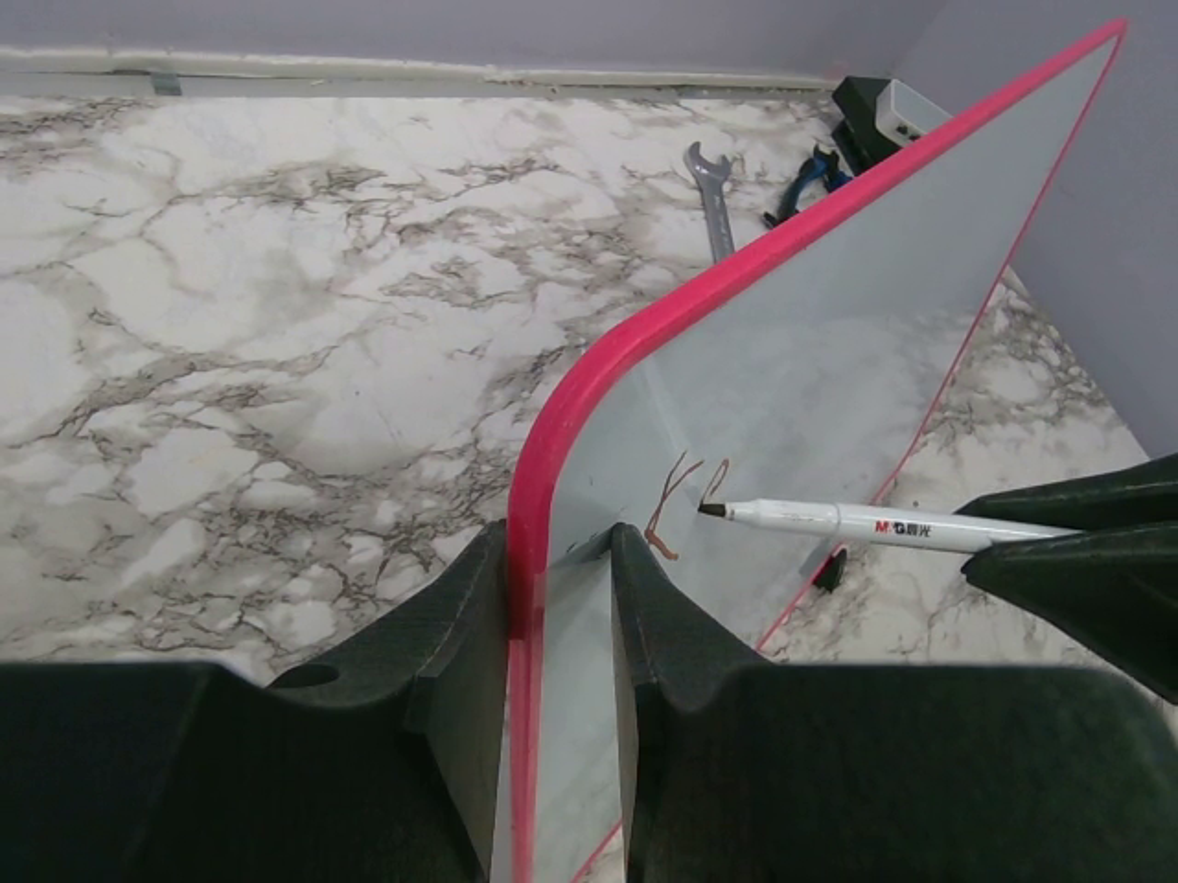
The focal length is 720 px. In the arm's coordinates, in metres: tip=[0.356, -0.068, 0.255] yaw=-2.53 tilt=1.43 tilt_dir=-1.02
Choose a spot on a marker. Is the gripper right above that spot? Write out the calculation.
Marker: at (866, 527)
Spot straight below the gripper: (562, 541)
Error right in the image ≈ 0.085 m
Error up in the image ≈ 0.019 m
Image right, in the arm's axes = (cos(yaw), sin(yaw)) = (cos(-2.53), sin(-2.53)) = (-0.819, -0.574)
Image up, in the arm's axes = (-sin(yaw), cos(yaw)) = (0.574, -0.819)
Move = error right · image right + error up · image up = 0.085 · (-0.819, -0.574) + 0.019 · (0.574, -0.819) = (-0.059, -0.064) m
New position = tip + move = (0.356, -0.068) + (-0.059, -0.064) = (0.297, -0.132) m
Length of the move = √((-0.059)² + (-0.064)²) = 0.087 m
Lined up (within 0.02 m)? 0.087 ≥ 0.02, so no
